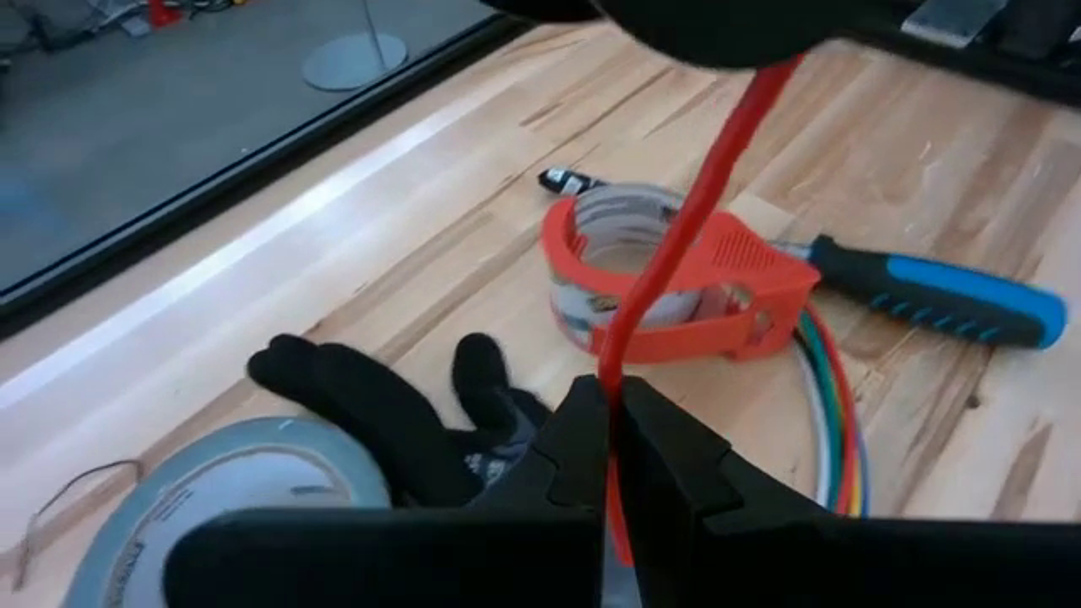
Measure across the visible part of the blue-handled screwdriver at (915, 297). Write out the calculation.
Real size: about 3.3 cm
Opposite edges: (910, 321), (925, 259)
Size in pixels = sqrt((925 - 910)^2 + (321 - 259)^2) = 64 px
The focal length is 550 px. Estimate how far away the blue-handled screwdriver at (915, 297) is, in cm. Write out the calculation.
Depth = focal length * real size / size in pixels = 550 * 3.3 / 64 = 28.4 cm
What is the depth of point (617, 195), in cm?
30.5
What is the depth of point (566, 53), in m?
0.495
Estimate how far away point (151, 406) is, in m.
0.299
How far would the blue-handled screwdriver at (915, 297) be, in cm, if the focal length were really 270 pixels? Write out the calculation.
Depth = focal length * real size / size in pixels = 270 * 3.3 / 64 = 13.9 cm
